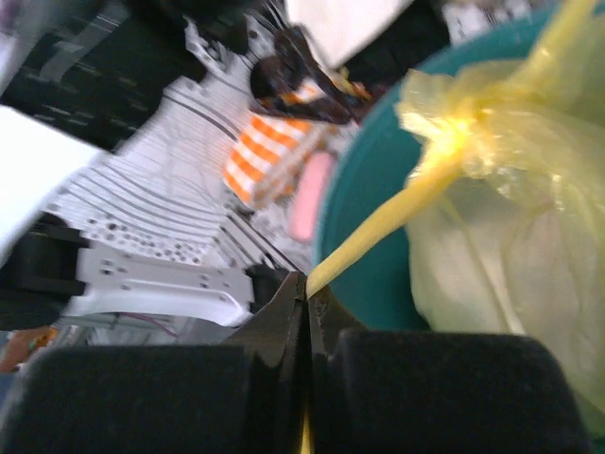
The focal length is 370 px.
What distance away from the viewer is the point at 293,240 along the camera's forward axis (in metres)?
0.667

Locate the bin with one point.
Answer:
[364, 255]

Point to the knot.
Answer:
(454, 142)

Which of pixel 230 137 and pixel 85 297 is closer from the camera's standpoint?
pixel 85 297

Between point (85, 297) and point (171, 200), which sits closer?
point (85, 297)

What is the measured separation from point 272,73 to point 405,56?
0.247 meters

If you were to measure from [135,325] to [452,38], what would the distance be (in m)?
0.803

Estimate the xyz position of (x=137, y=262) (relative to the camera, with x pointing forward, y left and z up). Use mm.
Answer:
(378, 172, -31)

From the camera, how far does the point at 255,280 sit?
472 millimetres

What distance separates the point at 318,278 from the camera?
0.405ft

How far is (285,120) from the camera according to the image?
0.657 metres

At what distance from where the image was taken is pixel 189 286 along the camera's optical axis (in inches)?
15.89

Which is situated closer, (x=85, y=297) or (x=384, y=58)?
(x=85, y=297)

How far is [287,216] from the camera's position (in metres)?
0.695

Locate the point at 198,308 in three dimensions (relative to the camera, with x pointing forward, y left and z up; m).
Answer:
(0.416, 0.120, -0.087)

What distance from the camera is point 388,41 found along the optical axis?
548mm

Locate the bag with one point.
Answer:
(520, 246)

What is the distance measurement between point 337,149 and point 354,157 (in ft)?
1.339

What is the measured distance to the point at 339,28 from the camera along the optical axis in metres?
0.601

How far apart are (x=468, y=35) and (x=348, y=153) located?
390 mm
